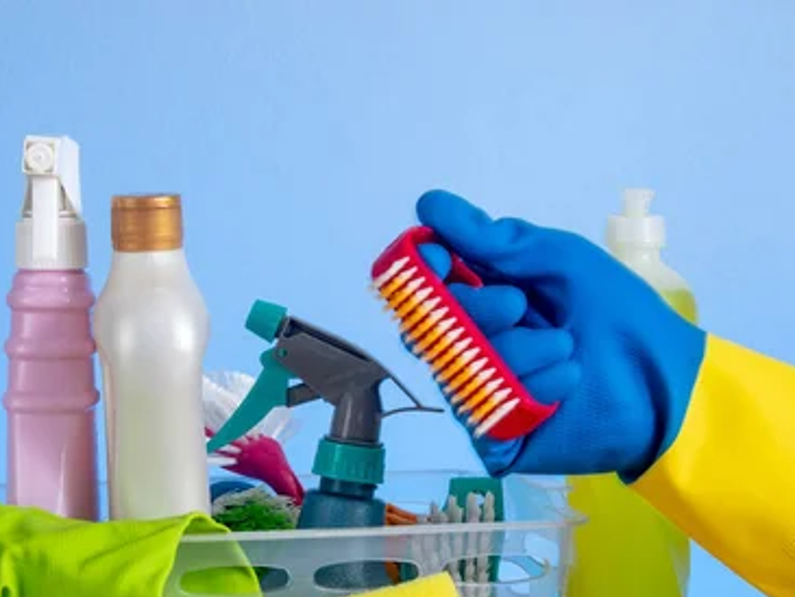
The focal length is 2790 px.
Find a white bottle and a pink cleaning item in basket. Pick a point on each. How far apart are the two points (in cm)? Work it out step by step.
White bottle: at (153, 364), depth ≈ 125.5 cm
Pink cleaning item in basket: at (51, 340), depth ≈ 128.4 cm
Offset in the image plane ≈ 5.1 cm
Depth offset = 128.4 - 125.5 = 2.9 cm
Total distance = sqrt(offset in the image plane^2 + depth offset^2) = sqrt(5.1^2 + 2.9^2) = 5.9 cm
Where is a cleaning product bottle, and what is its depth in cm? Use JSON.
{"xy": [615, 515], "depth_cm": 138.6}
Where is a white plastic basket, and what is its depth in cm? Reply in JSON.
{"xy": [406, 550], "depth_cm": 128.0}
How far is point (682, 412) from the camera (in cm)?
124.6
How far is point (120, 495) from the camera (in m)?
1.271
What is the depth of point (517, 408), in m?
1.226
